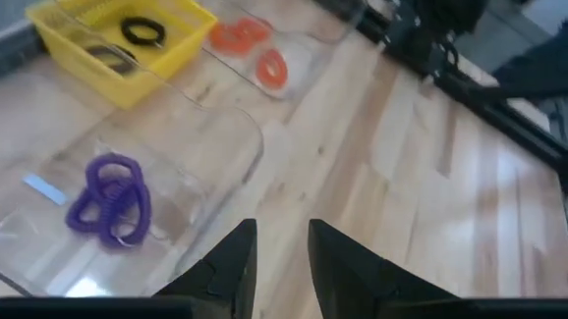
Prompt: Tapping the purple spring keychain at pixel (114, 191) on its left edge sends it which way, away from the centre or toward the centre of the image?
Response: toward the centre

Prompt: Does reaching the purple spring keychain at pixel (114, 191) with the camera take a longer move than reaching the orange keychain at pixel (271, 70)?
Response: no

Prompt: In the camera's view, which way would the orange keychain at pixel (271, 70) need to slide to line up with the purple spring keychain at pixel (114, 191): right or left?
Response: left

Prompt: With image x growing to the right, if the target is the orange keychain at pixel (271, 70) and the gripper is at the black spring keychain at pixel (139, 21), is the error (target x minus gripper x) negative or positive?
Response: positive

